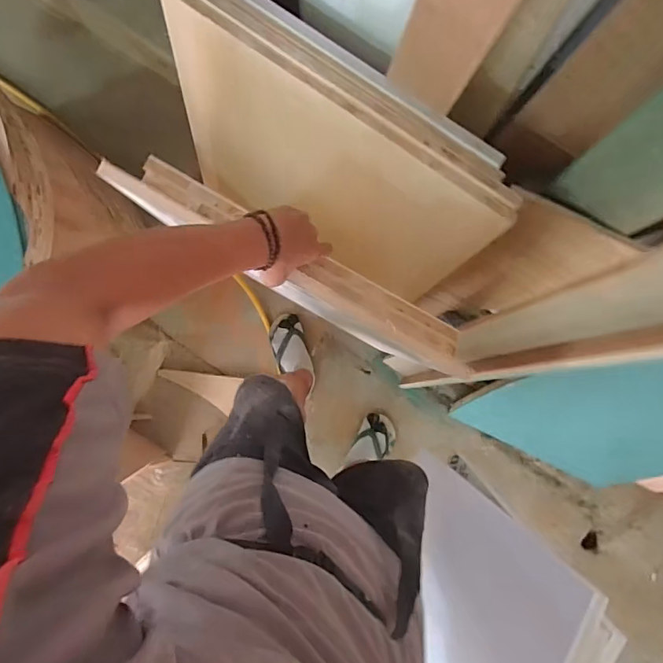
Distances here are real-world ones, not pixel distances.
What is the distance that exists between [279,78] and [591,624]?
2.626 feet

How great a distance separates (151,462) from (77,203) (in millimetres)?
830

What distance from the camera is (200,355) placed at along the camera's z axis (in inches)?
56.95

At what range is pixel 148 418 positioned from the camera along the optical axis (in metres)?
1.458

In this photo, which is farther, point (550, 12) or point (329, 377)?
point (329, 377)

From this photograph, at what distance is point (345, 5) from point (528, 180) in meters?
0.410

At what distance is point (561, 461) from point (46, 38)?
189.9 centimetres

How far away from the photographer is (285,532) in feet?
1.425

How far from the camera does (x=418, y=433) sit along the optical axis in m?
1.460

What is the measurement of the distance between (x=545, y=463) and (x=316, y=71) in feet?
4.250

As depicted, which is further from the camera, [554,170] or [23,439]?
[554,170]

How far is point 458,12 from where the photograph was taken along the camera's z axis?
51.7 centimetres

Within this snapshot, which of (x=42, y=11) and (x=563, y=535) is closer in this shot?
(x=42, y=11)

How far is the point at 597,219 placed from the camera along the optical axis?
0.733m

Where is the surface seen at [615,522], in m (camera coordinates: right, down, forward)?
(0.871, 0.591, 1.480)

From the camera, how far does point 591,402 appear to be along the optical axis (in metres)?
1.195

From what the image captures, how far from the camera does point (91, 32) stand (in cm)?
117.7

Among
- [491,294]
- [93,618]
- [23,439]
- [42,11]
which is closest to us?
[93,618]

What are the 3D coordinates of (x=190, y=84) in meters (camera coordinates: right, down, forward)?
(-0.271, -0.472, 0.854)

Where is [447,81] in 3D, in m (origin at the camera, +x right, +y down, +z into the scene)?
(0.151, -0.331, 0.615)

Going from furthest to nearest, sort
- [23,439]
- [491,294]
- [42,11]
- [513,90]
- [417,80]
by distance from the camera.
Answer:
[42,11]
[491,294]
[513,90]
[417,80]
[23,439]

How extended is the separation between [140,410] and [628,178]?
1.382m

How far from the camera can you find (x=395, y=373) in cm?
144.7
